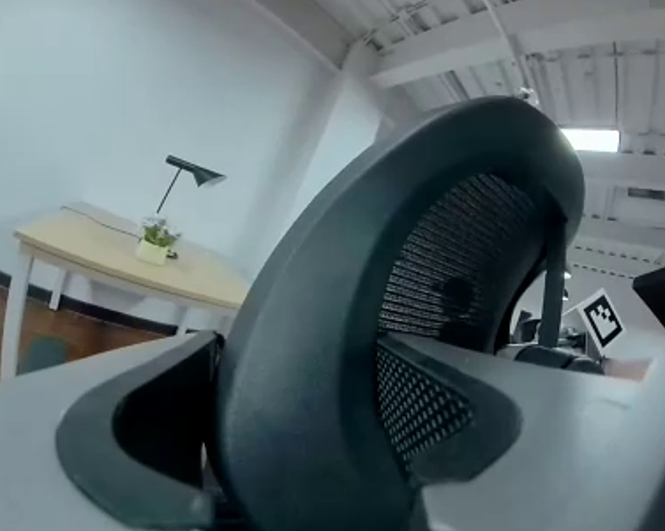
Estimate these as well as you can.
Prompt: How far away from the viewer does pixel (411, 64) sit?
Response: 163.5cm

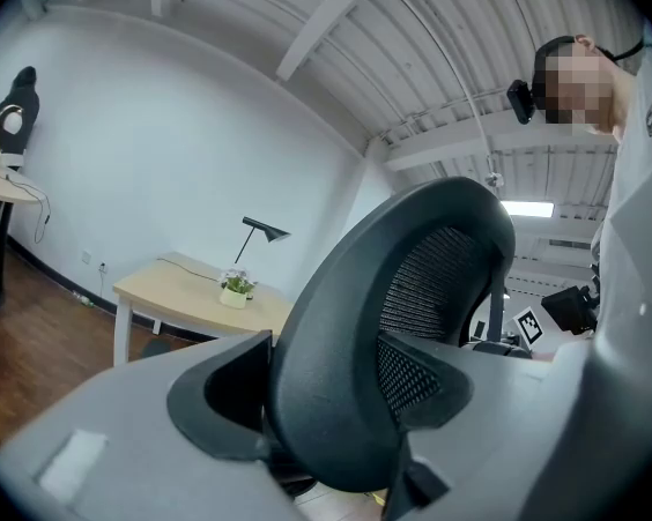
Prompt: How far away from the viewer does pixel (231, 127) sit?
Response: 115.8cm

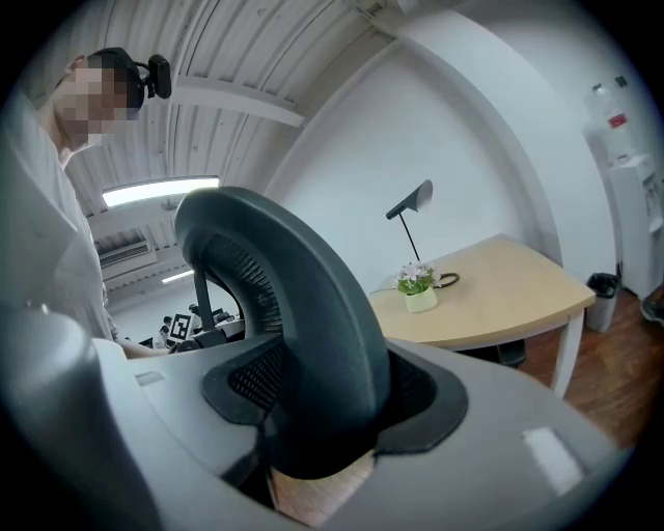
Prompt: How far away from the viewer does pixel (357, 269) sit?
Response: 165.9cm

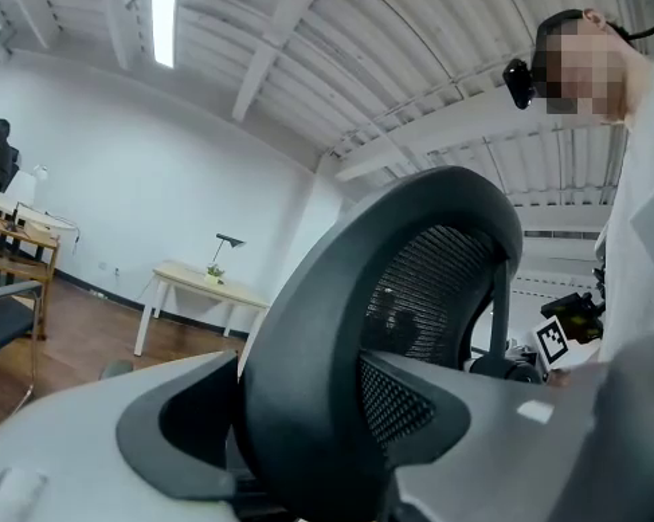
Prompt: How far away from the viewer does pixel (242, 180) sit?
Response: 228.9cm

